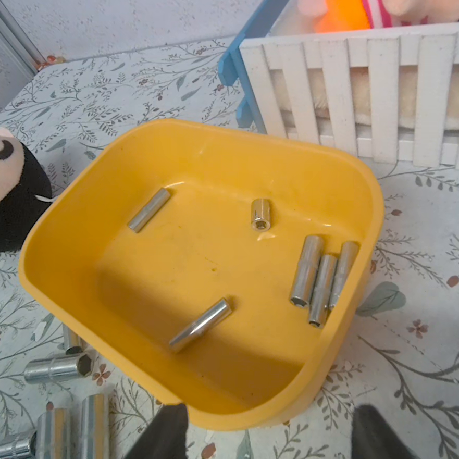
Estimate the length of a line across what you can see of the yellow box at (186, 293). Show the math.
True span: about 16.7 cm
Edge pixels: (130, 377), (289, 140)
Span in the image = sqrt((289 - 130)^2 + (377 - 140)^2) = 285 px
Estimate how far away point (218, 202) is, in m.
0.32
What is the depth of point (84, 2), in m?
0.60
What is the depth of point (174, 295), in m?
0.28
